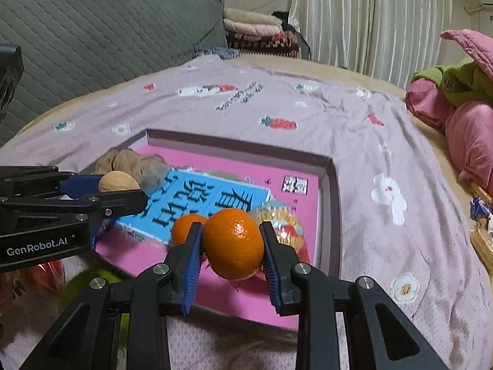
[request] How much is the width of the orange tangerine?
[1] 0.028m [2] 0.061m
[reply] [1]
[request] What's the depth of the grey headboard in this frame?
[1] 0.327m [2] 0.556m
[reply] [2]
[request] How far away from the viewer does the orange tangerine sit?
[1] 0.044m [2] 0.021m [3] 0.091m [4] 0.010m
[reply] [3]
